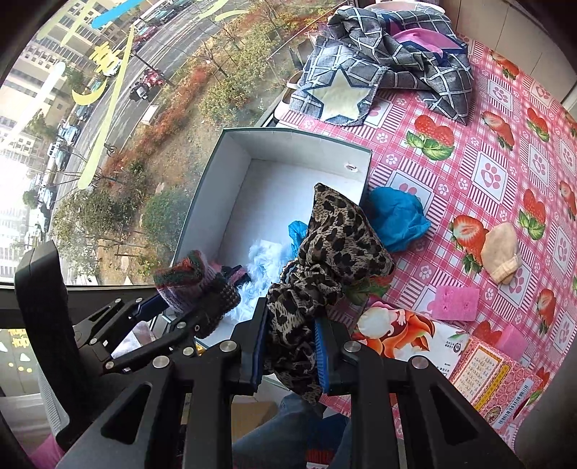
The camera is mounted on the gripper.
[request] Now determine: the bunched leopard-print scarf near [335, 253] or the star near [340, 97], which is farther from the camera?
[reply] The star, I'd say.
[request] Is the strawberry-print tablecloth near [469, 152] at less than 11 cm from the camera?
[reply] nope
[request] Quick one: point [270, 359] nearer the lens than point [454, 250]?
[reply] yep
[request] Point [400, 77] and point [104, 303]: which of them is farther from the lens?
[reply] I think point [104, 303].
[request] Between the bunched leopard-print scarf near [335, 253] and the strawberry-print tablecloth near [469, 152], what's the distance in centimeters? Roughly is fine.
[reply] Straight line: 34 cm.
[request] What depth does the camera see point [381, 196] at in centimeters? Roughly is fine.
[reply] Somewhere near 26 cm.
